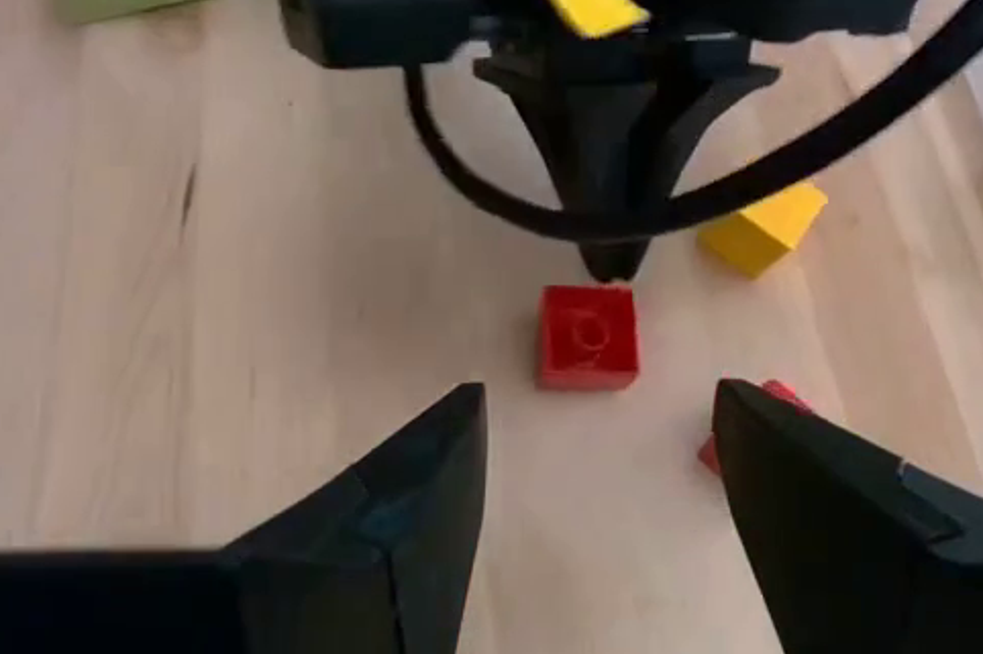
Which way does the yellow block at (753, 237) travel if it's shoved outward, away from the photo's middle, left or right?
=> right
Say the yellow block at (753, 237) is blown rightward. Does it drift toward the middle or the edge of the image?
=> the edge
